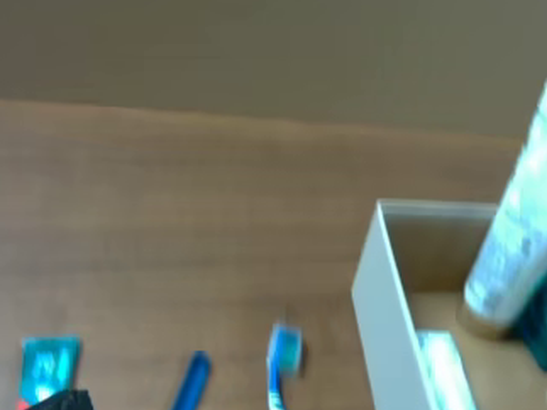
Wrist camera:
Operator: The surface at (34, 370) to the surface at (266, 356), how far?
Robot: The distance is about 0.155 m.
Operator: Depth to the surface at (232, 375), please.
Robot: That's 0.400 m.
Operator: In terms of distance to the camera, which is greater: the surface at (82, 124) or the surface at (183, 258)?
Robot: The farther one is the surface at (82, 124).
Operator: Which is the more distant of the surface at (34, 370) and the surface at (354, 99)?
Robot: The surface at (354, 99) is the farther one.
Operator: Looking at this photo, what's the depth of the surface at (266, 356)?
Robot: Roughly 0.414 m from the viewpoint.
